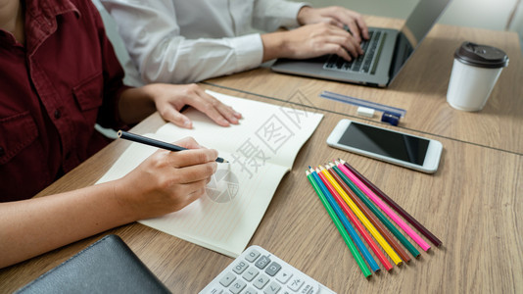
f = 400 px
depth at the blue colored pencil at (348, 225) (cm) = 49.8
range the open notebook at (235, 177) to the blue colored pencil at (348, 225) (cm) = 17.2
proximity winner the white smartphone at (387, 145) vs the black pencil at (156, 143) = black pencil
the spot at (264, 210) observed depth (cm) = 52.9
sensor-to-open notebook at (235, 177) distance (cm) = 57.7
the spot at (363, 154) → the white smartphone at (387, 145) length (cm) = 4.5
